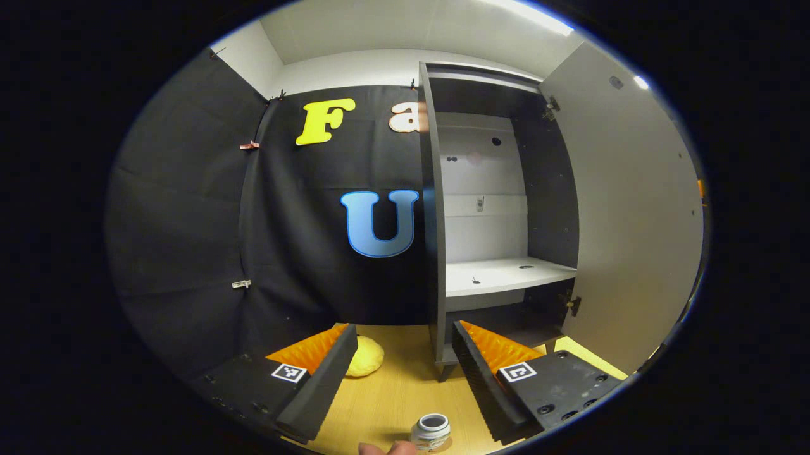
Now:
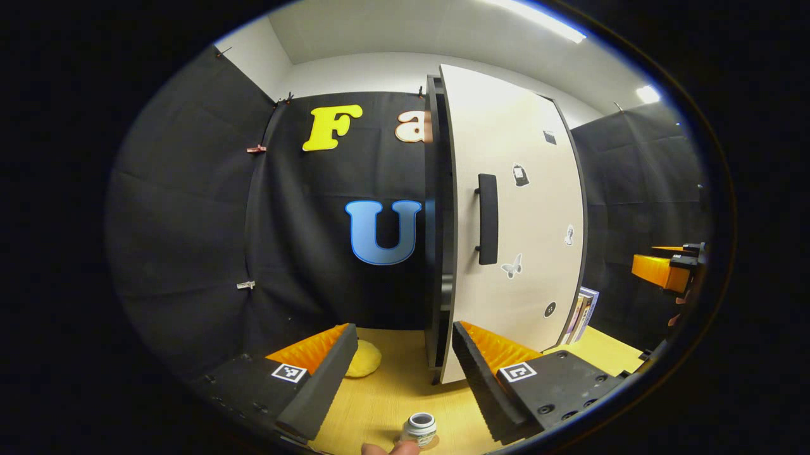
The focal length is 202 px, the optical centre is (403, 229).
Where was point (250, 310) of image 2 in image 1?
[247, 310]
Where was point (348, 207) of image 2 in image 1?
[344, 199]
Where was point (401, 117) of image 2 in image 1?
[394, 109]
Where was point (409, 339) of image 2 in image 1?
[413, 334]
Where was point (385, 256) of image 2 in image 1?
[383, 247]
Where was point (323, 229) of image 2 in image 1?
[318, 222]
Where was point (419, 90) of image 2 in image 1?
[411, 82]
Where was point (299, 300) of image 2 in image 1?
[297, 298]
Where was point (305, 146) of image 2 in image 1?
[298, 141]
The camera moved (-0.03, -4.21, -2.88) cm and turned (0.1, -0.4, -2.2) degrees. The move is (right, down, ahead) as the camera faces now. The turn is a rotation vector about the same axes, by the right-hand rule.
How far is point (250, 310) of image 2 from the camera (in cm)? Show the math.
In image 1: (247, 310)
Lens distortion: too large to triangulate
Depth ~ 67.5 cm
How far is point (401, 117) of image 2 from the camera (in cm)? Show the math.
In image 1: (394, 109)
Lens distortion: too large to triangulate
Depth ~ 87.7 cm
